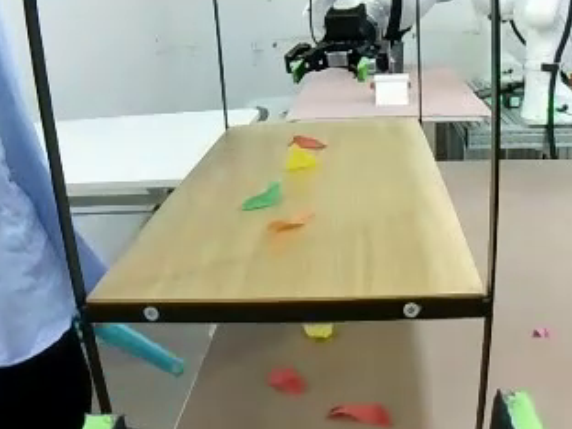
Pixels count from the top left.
I want to know how far the spot at pixel [347, 173] is from the camera.
485mm
Find the depth of the spot at pixel [329, 162].
516mm
I'd like to know how much farther the spot at pixel [143, 162] is than the spot at pixel [512, 374] from where the camera is.
683mm
Could you estimate how far the spot at pixel [178, 90] is from the camera?
3562mm
